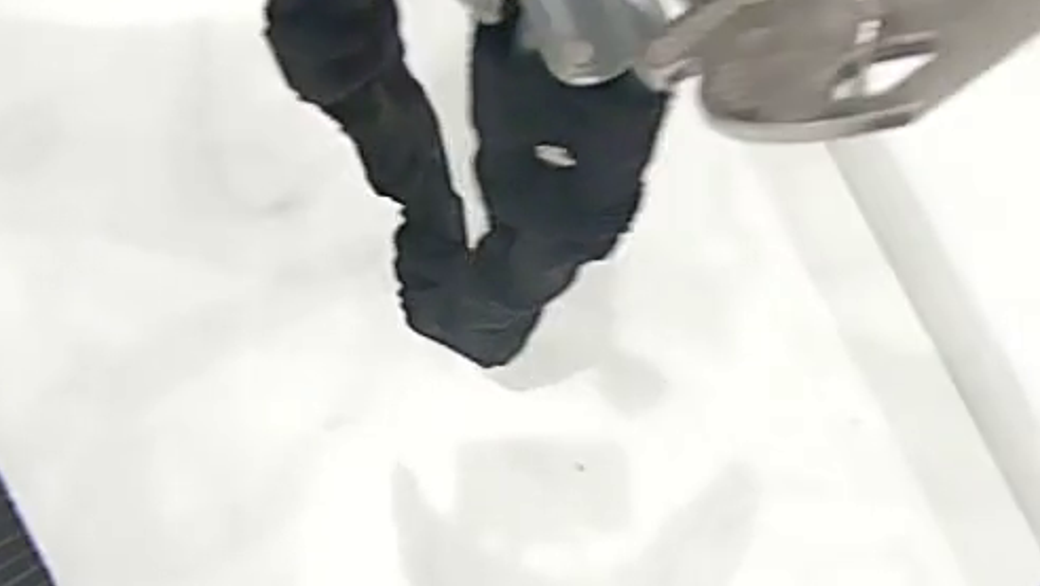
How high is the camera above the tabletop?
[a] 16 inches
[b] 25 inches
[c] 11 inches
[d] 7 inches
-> a
